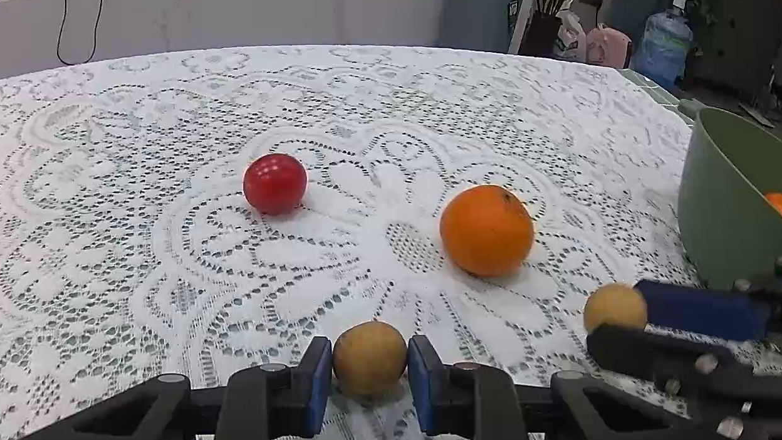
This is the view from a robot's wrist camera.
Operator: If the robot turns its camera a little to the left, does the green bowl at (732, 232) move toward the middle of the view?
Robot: no
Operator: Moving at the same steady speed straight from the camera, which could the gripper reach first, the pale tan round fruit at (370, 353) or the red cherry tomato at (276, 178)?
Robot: the pale tan round fruit
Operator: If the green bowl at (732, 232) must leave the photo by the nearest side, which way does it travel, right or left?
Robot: right
